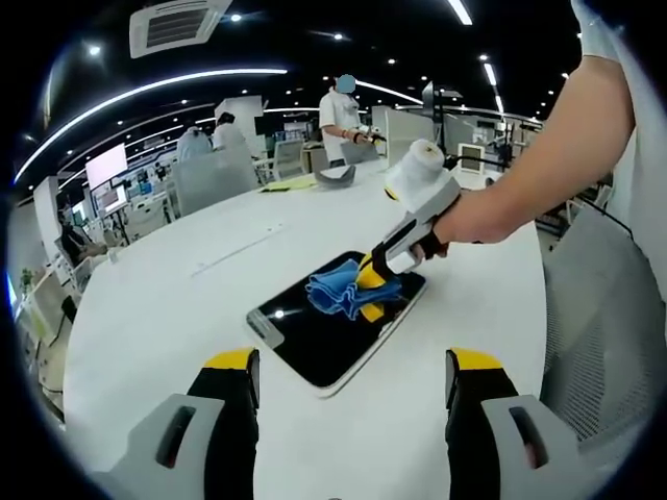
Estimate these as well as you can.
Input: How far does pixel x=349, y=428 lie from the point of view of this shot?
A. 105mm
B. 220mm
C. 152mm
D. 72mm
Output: C
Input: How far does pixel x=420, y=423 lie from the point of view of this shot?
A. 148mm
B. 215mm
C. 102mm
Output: A
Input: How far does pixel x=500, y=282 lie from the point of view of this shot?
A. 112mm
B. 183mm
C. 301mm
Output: C
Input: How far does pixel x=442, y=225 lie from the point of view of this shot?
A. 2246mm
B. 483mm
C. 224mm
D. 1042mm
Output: C
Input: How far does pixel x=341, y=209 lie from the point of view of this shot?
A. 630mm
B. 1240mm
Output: A
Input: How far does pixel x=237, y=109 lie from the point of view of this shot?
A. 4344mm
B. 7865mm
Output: A
